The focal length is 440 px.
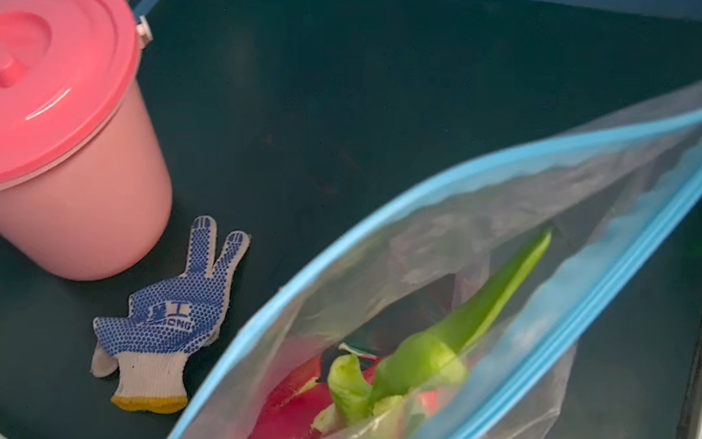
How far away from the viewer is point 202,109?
0.54 meters

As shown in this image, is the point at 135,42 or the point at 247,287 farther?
the point at 247,287

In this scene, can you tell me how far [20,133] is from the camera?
26.8 centimetres

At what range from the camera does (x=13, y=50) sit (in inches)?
12.06

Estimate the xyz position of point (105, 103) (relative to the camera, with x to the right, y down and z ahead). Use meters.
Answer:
(-0.169, -0.075, 0.290)

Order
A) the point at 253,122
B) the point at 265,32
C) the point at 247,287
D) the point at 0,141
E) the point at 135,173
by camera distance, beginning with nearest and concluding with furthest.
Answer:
1. the point at 0,141
2. the point at 135,173
3. the point at 247,287
4. the point at 253,122
5. the point at 265,32

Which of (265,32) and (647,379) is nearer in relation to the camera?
(647,379)

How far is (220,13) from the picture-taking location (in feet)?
2.11

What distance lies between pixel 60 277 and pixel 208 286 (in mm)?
174

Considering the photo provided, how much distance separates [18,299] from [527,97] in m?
0.58

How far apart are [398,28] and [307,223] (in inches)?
11.43

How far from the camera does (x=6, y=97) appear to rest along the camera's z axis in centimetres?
27.6

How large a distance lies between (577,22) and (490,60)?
10.9 centimetres

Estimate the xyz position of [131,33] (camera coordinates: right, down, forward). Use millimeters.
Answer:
(-162, -126, 319)

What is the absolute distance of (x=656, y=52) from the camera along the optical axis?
1.926 ft

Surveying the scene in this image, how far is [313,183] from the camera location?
48.3 cm

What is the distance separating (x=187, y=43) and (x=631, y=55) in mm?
519

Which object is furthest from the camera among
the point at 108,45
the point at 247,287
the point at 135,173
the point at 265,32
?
the point at 265,32

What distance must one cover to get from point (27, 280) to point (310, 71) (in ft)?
1.31

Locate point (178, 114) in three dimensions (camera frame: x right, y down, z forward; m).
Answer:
(-0.215, -0.120, 0.538)

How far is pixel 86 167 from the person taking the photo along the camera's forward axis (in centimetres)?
30.6

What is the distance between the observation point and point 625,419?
0.37m

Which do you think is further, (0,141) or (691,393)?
(691,393)
